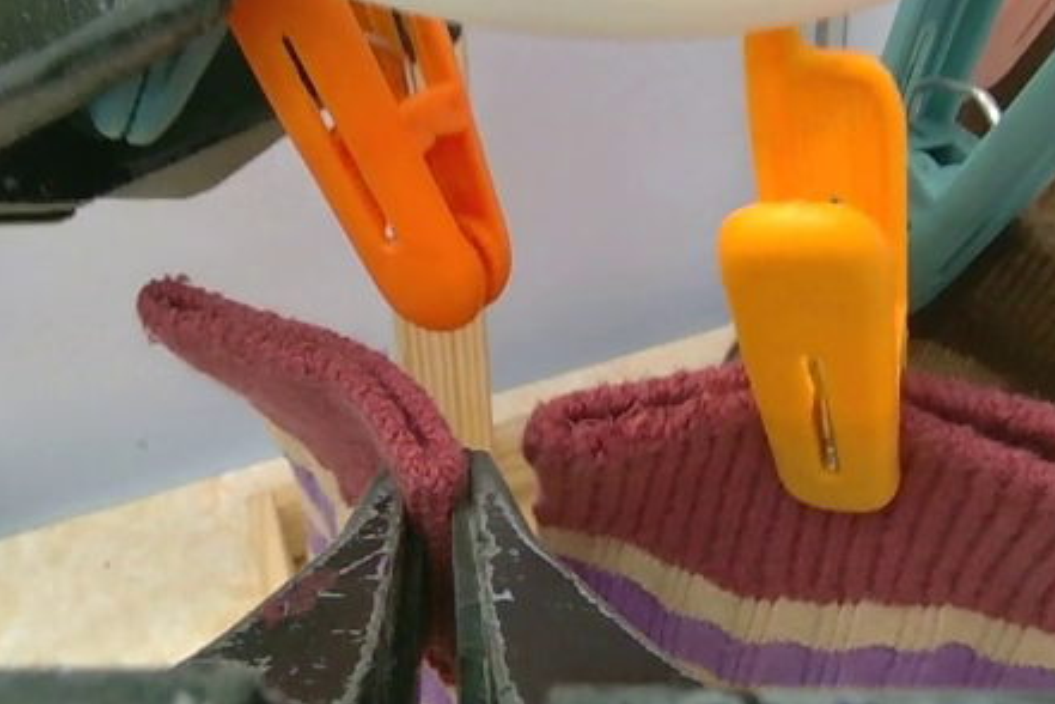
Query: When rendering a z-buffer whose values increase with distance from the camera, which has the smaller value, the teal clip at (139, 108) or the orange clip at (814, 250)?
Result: the orange clip
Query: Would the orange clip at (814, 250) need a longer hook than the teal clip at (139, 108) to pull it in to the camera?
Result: no
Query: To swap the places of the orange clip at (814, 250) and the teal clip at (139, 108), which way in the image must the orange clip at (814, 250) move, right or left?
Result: left
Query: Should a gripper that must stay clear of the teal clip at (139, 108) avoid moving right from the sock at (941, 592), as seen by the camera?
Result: no
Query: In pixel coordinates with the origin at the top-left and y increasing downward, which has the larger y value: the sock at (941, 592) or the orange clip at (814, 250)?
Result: the sock
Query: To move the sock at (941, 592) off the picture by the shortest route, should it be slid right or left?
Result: right
